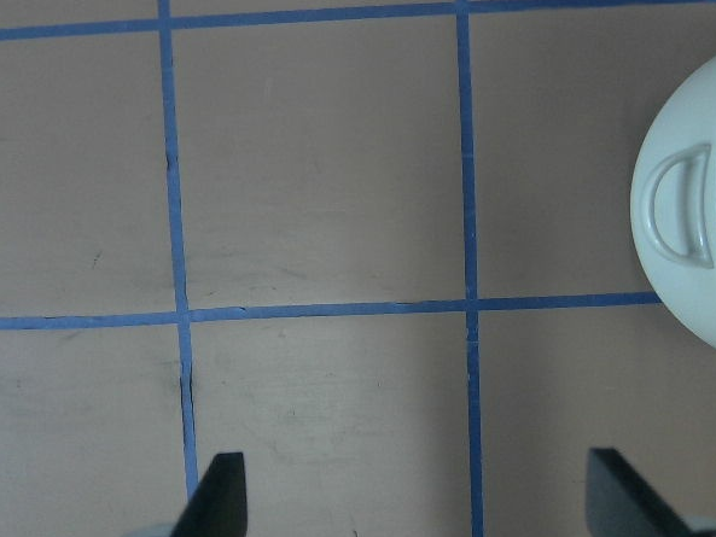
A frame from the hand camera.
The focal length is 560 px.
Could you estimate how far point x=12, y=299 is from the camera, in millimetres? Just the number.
473

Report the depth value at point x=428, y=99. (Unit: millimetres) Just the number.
442

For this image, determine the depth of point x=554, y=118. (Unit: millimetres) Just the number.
438

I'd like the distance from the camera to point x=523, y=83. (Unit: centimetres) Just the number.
43.8

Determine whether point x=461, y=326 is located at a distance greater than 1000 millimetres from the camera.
no

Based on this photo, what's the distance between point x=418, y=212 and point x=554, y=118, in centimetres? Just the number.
13.1

